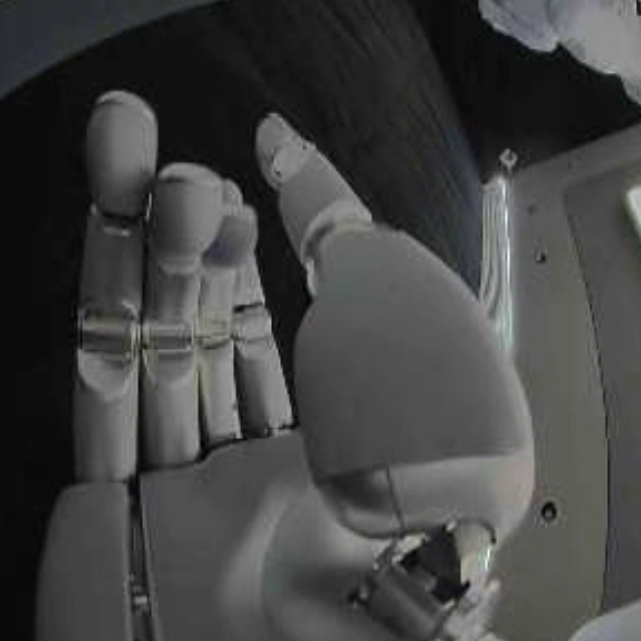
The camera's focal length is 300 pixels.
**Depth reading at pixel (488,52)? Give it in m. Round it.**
The distance from the camera to pixel (488,52) is 2.2 m.

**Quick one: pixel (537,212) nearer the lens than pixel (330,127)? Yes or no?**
no

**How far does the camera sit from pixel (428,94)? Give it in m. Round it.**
Measured from the camera, pixel (428,94) is 2.0 m away.

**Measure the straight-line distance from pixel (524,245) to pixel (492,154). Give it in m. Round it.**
From pixel (524,245) to pixel (492,154) it is 1.0 m.

